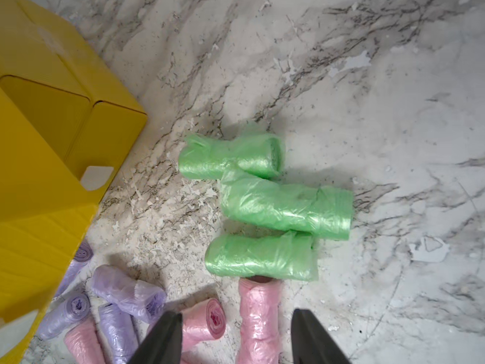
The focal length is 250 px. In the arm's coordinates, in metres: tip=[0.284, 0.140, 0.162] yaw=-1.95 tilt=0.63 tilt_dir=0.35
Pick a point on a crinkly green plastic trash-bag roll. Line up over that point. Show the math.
Crinkly green plastic trash-bag roll: pixel (261, 202)
Where the gripper would land: (295, 250)
Gap right in the picture ≈ -0.028 m
Gap up in the picture ≈ 0.036 m
Picture right, in the arm's axes = (cos(yaw), sin(yaw)) = (cos(-1.95), sin(-1.95)) = (-0.370, -0.929)
Picture up, in the arm's axes = (-sin(yaw), cos(yaw)) = (0.929, -0.370)
Move = gap right * picture right + gap up * picture up = -0.028 * (-0.370, -0.929) + 0.036 * (0.929, -0.370) = (0.044, 0.013) m
New position = tip + move = (0.284, 0.140) + (0.044, 0.013) = (0.328, 0.153) m
Length of the move = sqrt(0.044^2 + 0.013^2) = 0.046 m
Lined up already (within 0.02 m)? 0.046 >= 0.02, so no
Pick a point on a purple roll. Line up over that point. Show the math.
Purple roll: pixel (138, 297)
Where the gripper would land: (295, 250)
Gap right in the picture ≈ -0.180 m
Gap up in the picture ≈ -0.073 m
Picture right, in the arm's axes = (cos(yaw), sin(yaw)) = (cos(-1.95), sin(-1.95)) = (-0.370, -0.929)
Picture up, in the arm's axes = (-sin(yaw), cos(yaw)) = (0.929, -0.370)
Move = gap right * picture right + gap up * picture up = -0.180 * (-0.370, -0.929) + (-0.073) * (0.929, -0.370) = (-0.001, 0.194) m
New position = tip + move = (0.284, 0.140) + (-0.001, 0.194) = (0.283, 0.334) m
Length of the move = sqrt((-0.001)^2 + 0.194^2) = 0.194 m
Lined up already (within 0.02 m)? 0.194 >= 0.02, so no
